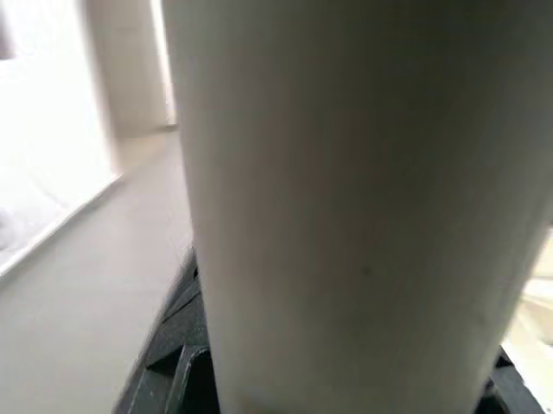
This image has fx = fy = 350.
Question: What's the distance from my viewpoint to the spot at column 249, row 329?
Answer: Estimated at 58mm.

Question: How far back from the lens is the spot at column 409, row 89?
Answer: Close to 41mm.

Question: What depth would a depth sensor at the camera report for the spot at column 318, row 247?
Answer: 48mm, roughly.

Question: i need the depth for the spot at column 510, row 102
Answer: Roughly 42mm from the viewpoint.

